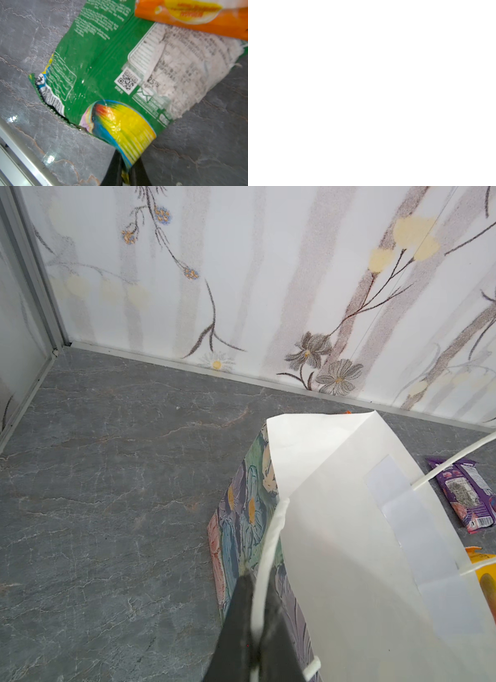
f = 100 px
lens-to-spot at pixel (2, 150) distance: 5.3 in
which farther the orange packet at (199, 17) vs the spot at pixel (0, 110): the spot at pixel (0, 110)
further back: the spot at pixel (24, 174) or the spot at pixel (73, 98): the spot at pixel (24, 174)
the spot at pixel (220, 128) distance to camera: 3.4 in
the green packet at (99, 64)/the spot at pixel (20, 111) closer to camera: the green packet at (99, 64)
line length the orange packet at (199, 17) to the spot at pixel (220, 128): 3.2 in
the spot at pixel (51, 156) range from camera: 4.8 in
the green packet at (99, 64) ↔ the spot at pixel (24, 174) distance: 6.2 in
